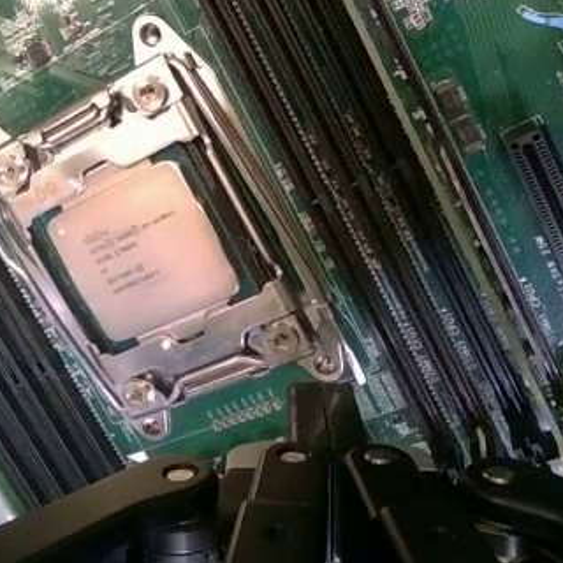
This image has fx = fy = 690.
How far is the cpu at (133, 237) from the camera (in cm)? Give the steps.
Physical size ≈ 4.1 cm
Edge pixels: (102, 176), (174, 319)
Size in pixels = √((174 - 102)² + (319 - 176)²) = 160 px
Distance = focal length · physical size / size in pixels = 690 · 4.1 / 160 = 17.7 cm
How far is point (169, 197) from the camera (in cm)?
17.2
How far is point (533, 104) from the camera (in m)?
0.154
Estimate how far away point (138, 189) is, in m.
0.173
